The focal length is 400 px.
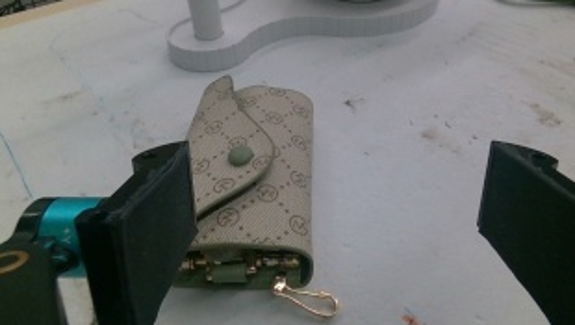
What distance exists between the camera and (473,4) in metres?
0.354

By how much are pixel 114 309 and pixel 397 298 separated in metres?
0.113

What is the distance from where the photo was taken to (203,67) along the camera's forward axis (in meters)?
0.271

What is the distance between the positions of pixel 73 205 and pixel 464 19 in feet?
1.123

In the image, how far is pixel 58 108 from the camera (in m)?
0.245

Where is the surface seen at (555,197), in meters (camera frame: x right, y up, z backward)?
(0.053, -0.007, -0.078)

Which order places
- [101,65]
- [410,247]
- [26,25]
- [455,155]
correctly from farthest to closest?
[26,25]
[101,65]
[455,155]
[410,247]

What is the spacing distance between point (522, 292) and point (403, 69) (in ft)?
0.548

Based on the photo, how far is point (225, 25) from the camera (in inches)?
11.55

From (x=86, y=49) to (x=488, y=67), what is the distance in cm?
29.0

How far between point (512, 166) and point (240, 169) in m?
0.100

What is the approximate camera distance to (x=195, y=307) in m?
0.153

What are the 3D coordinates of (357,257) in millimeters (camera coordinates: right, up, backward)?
(29, -40, -167)

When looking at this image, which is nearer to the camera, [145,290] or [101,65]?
[145,290]

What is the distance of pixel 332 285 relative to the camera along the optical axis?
0.159m

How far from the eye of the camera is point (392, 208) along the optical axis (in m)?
0.185

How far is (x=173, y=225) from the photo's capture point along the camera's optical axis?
0.091 m

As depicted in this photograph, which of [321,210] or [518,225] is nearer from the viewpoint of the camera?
[518,225]

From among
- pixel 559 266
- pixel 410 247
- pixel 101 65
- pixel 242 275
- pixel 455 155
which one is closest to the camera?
pixel 559 266

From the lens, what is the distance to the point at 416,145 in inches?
8.51

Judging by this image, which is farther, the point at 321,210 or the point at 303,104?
the point at 303,104

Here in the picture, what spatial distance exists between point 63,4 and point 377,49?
0.911 ft

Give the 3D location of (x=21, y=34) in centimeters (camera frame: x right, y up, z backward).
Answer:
(-20.7, 10.0, -31.6)
